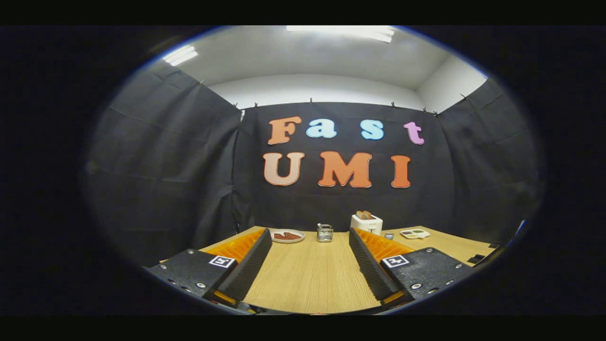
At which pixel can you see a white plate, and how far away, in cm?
(288, 235), 77.2 cm

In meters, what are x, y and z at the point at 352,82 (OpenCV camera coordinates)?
(0.500, -1.168, 1.314)

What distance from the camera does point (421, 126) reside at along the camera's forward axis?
888mm

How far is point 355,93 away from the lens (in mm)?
1290

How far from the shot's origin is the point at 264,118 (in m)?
1.066

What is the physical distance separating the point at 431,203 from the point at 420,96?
1.563 m

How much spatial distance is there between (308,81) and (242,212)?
5.038 feet

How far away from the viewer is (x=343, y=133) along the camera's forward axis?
964 millimetres

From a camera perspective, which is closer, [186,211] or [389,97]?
[186,211]

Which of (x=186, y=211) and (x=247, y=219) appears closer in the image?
(x=186, y=211)

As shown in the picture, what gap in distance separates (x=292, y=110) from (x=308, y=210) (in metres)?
0.816

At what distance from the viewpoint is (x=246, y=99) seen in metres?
1.307

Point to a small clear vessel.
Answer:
[324, 232]

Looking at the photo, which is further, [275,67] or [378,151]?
[275,67]

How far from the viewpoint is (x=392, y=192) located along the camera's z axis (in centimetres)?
86.6

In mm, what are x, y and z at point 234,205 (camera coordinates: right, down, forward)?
(-514, 237, 1008)

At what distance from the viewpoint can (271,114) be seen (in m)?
1.065

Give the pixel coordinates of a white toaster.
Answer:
(367, 222)

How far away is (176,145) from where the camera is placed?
0.605 metres

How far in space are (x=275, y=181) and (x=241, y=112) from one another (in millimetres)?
747

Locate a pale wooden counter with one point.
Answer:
[307,275]
